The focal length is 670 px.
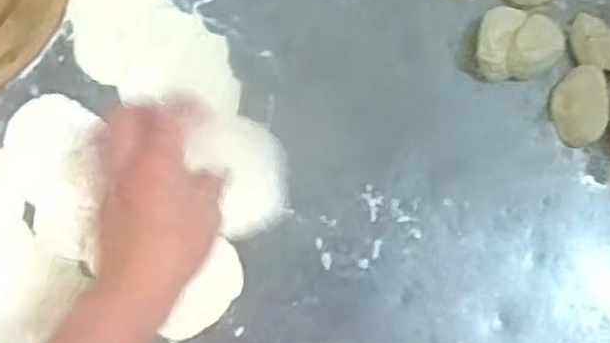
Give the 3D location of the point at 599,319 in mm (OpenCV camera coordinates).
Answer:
(212, 106, 463)

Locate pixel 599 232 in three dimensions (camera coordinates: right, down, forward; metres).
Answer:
(0.213, 0.044, 0.468)

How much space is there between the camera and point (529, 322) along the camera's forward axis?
0.465 m

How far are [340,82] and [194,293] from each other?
180 millimetres

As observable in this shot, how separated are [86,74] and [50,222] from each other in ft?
0.346

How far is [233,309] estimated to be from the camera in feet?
1.565

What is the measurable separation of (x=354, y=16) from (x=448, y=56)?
0.237ft

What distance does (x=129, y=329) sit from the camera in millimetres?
366

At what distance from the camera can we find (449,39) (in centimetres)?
47.7

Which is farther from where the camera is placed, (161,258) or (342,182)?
(342,182)

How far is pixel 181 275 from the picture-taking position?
385 millimetres

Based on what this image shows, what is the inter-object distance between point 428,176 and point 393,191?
27 mm

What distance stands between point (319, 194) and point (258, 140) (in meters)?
0.058

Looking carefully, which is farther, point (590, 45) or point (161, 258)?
point (590, 45)

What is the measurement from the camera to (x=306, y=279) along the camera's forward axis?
47.8 centimetres

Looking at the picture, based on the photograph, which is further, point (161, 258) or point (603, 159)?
point (603, 159)

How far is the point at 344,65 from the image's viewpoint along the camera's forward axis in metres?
0.482

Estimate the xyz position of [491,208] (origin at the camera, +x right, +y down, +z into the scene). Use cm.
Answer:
(13.4, 2.6, 47.2)

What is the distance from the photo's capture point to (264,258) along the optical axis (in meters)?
0.479

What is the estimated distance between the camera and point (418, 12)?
481 mm

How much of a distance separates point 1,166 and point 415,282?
299 mm
